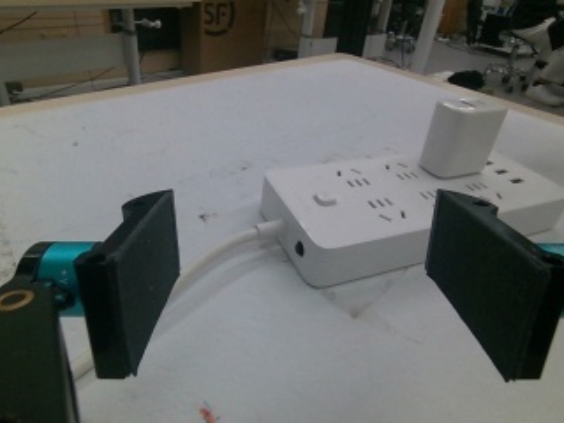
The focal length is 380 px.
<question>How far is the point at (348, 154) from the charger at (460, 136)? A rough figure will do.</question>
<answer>12 cm.</answer>
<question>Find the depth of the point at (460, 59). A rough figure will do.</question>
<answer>345 cm.</answer>
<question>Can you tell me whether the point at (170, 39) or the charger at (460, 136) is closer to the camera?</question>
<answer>The charger at (460, 136).</answer>
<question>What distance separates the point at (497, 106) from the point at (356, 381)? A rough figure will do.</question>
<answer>21 cm.</answer>
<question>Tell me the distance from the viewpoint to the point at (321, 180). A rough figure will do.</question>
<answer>26 cm.</answer>
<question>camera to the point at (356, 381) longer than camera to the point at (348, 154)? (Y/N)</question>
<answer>N.</answer>
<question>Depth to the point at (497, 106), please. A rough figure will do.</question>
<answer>27 cm.</answer>
